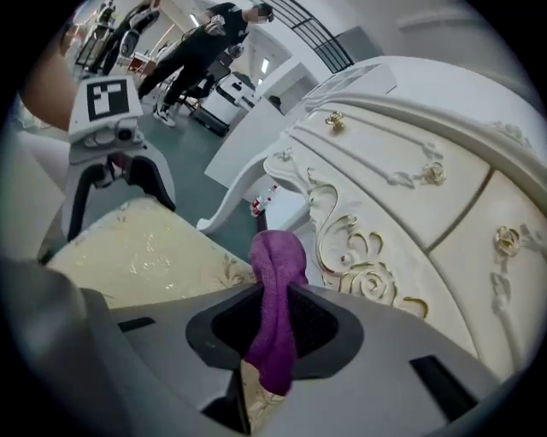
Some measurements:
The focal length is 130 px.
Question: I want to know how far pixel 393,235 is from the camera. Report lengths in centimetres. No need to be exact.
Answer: 8 centimetres

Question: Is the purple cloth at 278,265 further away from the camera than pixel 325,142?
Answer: no

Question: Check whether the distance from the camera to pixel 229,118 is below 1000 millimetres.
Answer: no

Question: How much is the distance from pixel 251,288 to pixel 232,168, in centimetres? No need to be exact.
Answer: 107 centimetres

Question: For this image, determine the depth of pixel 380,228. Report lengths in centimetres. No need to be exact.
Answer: 9 centimetres

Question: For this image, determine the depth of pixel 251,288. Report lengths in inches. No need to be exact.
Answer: 4 inches

